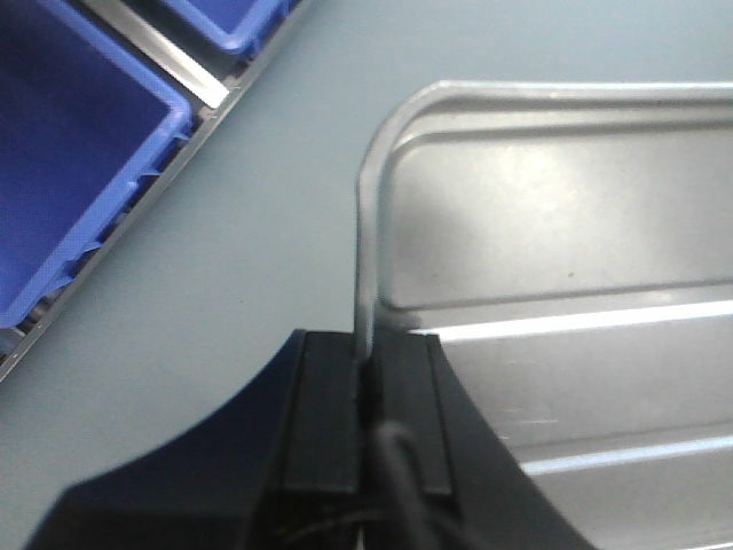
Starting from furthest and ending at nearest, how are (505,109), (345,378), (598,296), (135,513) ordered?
(598,296) > (505,109) > (345,378) > (135,513)

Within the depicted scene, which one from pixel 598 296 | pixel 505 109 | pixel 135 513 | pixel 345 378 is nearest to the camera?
pixel 135 513

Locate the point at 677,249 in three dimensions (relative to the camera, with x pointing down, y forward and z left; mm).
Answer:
(0, 164, -93)

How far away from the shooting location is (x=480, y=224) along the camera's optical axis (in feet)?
0.506

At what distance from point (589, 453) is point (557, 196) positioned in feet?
0.274

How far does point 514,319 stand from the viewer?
0.551 feet

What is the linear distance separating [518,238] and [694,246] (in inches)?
2.03

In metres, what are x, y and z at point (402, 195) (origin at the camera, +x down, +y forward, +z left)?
(-0.013, 0.141, -0.012)

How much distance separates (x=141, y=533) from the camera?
0.051 metres

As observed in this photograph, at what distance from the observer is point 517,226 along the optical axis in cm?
15.8

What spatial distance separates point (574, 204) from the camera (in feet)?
0.520

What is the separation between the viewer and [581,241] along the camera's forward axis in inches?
6.33

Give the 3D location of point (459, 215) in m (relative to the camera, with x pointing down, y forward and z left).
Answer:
(-0.009, 0.151, -0.028)

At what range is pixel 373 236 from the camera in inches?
4.92

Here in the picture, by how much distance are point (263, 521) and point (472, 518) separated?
0.023 m

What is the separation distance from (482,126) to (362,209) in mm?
41

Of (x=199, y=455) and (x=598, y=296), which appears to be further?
(x=598, y=296)

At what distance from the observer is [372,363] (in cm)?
10.3

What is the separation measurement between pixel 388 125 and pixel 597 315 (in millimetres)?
98

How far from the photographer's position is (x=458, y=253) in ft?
0.502

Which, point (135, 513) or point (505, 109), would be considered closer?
point (135, 513)

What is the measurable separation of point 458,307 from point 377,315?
1.38 inches

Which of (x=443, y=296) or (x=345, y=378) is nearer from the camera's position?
(x=345, y=378)
